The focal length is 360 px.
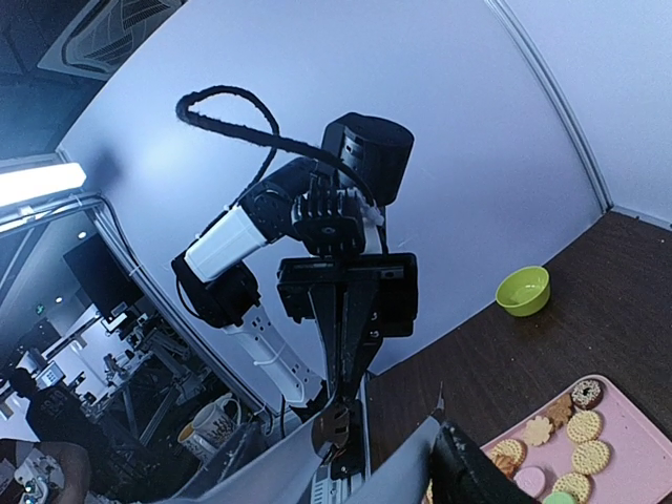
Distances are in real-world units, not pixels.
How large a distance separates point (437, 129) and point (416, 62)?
0.478 ft

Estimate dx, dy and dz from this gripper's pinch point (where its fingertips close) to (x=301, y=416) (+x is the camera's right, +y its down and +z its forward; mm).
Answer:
(-70, 237, 482)

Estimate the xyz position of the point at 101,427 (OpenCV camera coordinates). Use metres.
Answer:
(-2.117, 1.573, 2.374)

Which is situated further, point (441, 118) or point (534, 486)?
point (441, 118)

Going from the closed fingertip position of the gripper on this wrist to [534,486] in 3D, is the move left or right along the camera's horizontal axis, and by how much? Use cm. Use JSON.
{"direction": "right", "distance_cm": 22.6}

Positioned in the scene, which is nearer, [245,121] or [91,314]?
[245,121]

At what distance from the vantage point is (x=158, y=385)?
3496 mm

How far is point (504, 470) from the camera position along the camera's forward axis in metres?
0.360

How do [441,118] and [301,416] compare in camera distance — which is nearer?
[301,416]

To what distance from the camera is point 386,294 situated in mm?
254

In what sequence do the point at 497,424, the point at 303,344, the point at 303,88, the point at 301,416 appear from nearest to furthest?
the point at 497,424 < the point at 301,416 < the point at 303,88 < the point at 303,344

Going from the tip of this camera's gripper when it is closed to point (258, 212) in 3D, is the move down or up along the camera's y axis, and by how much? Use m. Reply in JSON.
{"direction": "up", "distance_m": 0.090}

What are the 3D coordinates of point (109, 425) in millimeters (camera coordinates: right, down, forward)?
(-2171, 1653, 2568)

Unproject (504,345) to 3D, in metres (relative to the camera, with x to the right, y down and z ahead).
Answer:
(0.297, 0.175, 0.586)

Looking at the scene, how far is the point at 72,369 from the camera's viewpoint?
2.797 meters

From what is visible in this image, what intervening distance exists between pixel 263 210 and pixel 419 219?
1.516 ft

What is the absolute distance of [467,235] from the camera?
28.97 inches

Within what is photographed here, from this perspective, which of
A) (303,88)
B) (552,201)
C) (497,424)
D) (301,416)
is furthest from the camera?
(552,201)

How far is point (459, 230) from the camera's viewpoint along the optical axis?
0.733 metres

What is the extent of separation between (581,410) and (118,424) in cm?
369.6

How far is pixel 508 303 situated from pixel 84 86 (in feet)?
9.751

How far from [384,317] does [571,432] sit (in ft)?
1.074

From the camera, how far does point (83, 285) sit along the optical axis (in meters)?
0.754

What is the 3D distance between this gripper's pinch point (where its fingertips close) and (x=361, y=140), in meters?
0.215

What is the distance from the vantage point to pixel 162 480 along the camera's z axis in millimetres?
2355

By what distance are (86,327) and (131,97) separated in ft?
12.590

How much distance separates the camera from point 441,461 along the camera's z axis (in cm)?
7.7
